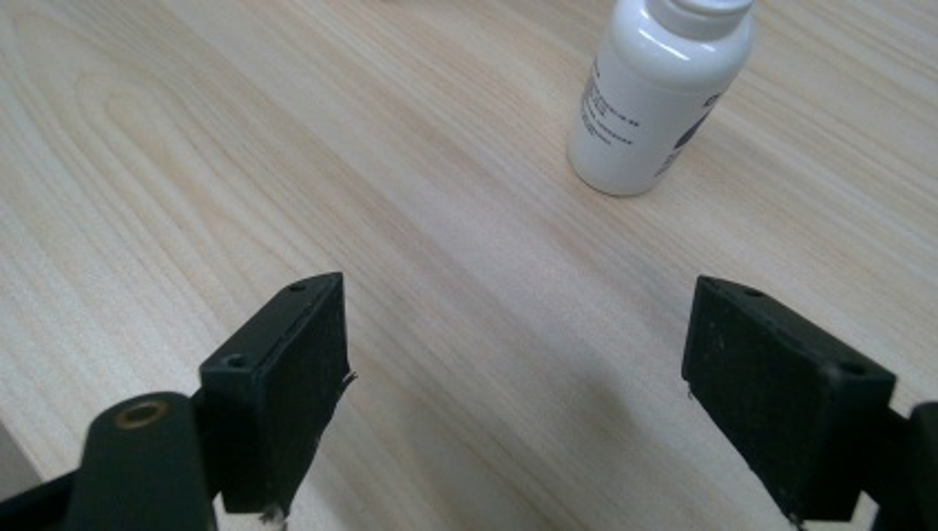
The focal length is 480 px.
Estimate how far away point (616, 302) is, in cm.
13.2
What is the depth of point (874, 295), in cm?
13.5
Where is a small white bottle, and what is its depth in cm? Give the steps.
Location: (660, 94)
Edge pixels: (593, 65), (711, 109)
Size in the image = √((711 - 593)² + (109 - 65)²) = 126 px
True size ≈ 2.9 cm
Distance = focal length · true size / size in the image = 480 · 2.9 / 126 = 11.0 cm
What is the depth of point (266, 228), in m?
0.137
